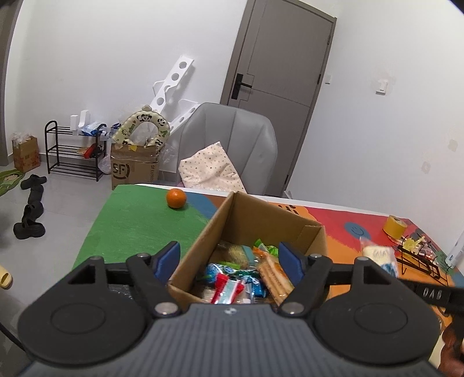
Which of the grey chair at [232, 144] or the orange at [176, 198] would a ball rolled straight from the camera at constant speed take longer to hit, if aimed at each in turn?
the grey chair

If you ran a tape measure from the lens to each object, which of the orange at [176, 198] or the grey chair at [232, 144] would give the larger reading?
the grey chair

